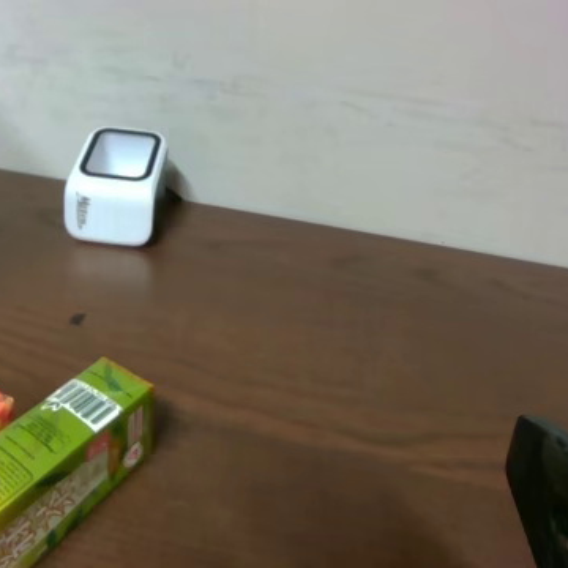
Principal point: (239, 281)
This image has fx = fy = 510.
**Relative to the camera, what is the 3D location of the white scanner? Give three values in cm along the axes x right, y down, z forward.**
(-11.7, -9.7, 48.4)

